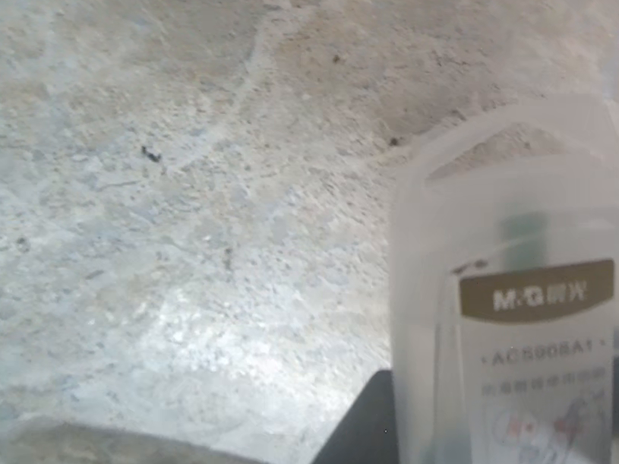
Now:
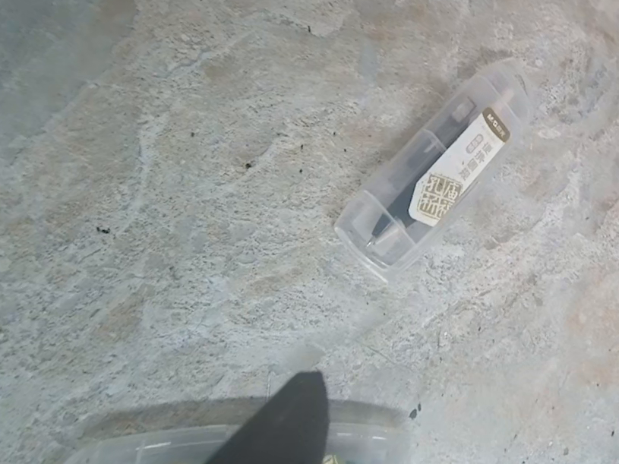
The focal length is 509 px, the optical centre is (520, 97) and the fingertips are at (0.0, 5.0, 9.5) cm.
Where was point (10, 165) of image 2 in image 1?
out of view
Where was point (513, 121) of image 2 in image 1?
out of view
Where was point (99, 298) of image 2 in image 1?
[108, 255]
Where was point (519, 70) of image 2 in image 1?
out of view
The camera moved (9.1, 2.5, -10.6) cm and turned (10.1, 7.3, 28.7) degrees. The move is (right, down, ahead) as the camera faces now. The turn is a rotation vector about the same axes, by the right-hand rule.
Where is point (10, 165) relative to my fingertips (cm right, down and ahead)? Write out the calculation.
In image 1: out of view, so can't triangulate
Depth by eye ≈ 19.8 cm
Right of the camera ≈ -19.9 cm
Down from the camera ≈ 2.4 cm
From the fingertips = (right, down, depth) - fingertips = (-19.9, 2.4, 19.8) - (0.0, 5.0, 9.5) = (-19.9, -2.6, 10.3) cm
Between the fingers? no
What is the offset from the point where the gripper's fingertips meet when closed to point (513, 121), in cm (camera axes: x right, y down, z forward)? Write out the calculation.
In image 1: out of view, so can't triangulate
Depth by eye ≈ 29.1 cm
Right of the camera = (x - centre x) * depth / focal length = (513 - 520) * 29.1 / 509 = -0.4 cm
Down from the camera = (y - centre y) * depth / focal length = (121 - 97) * 29.1 / 509 = 1.4 cm
From the fingertips = (right, down, depth) - fingertips = (-0.4, 1.4, 29.1) - (0.0, 5.0, 9.5) = (-0.4, -3.6, 19.6) cm
Between the fingers? no
